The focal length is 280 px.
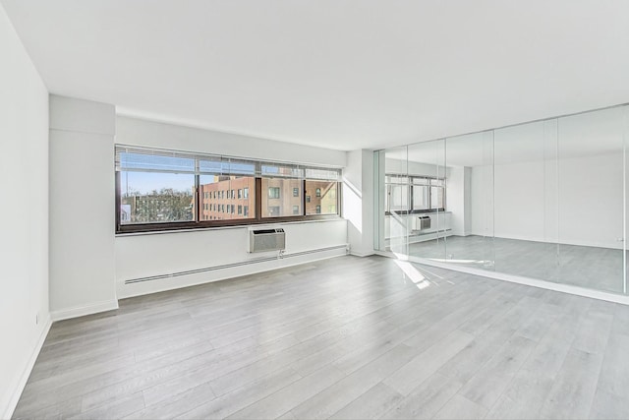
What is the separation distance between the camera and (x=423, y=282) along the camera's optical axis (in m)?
4.48

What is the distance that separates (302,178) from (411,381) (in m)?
4.47

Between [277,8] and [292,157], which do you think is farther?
[292,157]

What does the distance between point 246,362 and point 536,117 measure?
479 cm

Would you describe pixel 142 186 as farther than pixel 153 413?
Yes

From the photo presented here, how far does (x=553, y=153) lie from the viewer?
4.16m

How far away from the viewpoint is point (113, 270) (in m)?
3.46

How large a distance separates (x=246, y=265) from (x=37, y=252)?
2.84 m

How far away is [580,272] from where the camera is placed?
4.04 metres

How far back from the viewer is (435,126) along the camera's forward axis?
14.5 feet

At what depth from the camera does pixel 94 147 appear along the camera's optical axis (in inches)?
131

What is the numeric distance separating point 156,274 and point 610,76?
18.9 feet

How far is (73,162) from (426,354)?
4.23 meters

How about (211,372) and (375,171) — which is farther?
(375,171)

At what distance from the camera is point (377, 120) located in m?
4.06

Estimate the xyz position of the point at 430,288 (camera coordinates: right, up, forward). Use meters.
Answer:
(1.75, -1.18, 4.18)

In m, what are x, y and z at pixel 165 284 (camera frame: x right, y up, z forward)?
(-2.23, -1.12, 4.17)

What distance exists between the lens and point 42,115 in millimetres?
2785

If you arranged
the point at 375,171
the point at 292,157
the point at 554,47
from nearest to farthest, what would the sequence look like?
the point at 554,47, the point at 292,157, the point at 375,171

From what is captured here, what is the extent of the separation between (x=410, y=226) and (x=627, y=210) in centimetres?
319

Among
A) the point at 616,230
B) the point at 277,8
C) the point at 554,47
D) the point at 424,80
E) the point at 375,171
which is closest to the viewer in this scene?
the point at 277,8

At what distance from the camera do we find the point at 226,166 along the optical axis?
15.9ft

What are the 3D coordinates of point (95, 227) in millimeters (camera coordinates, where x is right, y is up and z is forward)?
(-2620, -212, 3340)
